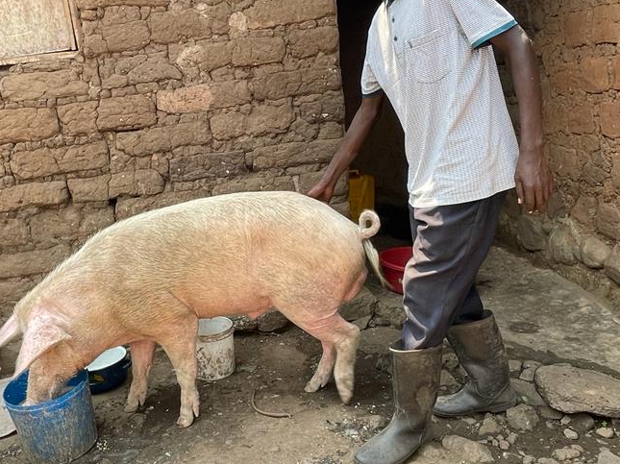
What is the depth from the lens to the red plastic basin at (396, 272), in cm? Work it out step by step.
Edge pixels: (409, 245), (396, 293)
Actual span across the line of sight: about 37.1 cm
Span in pixels = sqrt((409 - 396)^2 + (293 - 245)^2) = 50 px
Focal length: about 590 px
Distance from the camera = focal length * actual span / span in pixels = 590 * 37.1 / 50 = 437.8 cm
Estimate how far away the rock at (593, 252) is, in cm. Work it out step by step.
Edge pixels: (599, 238), (586, 266)
Actual span across the line of sight: about 22.4 cm
Span in pixels = sqrt((599 - 586)^2 + (266 - 238)^2) = 31 px
Distance from the camera = focal length * actual span / span in pixels = 590 * 22.4 / 31 = 426.3 cm
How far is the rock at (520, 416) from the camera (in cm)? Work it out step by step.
Edge pixels: (505, 418), (539, 418)
Actual span across the line of sight: about 17.3 cm
Span in pixels = 539 - 505 = 34 px
Distance from the camera = focal length * actual span / span in pixels = 590 * 17.3 / 34 = 300.2 cm
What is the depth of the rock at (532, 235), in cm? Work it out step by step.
Edge pixels: (531, 214), (531, 251)
Actual span across the line of sight: about 31.6 cm
Span in pixels = 251 - 214 = 37 px
Distance from the camera = focal length * actual span / span in pixels = 590 * 31.6 / 37 = 503.9 cm
